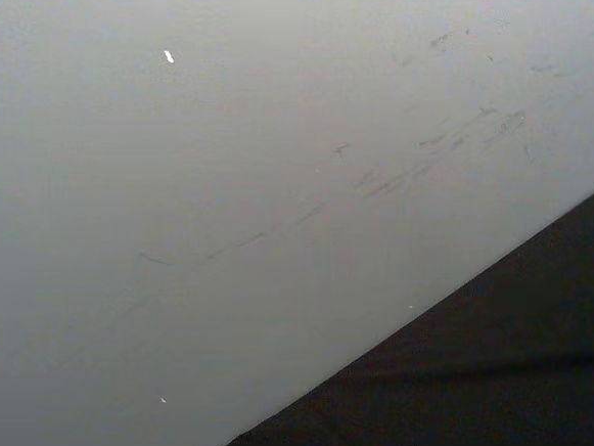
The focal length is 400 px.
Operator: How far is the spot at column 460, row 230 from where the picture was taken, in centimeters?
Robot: Depth: 44.8 centimeters.
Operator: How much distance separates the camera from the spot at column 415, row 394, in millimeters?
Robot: Its depth is about 304 millimeters.
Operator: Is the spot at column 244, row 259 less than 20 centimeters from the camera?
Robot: No
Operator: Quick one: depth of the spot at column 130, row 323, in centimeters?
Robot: 34.0 centimeters, roughly.
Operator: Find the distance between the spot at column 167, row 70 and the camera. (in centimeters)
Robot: It's 33.9 centimeters away.
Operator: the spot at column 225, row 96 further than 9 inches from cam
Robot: Yes
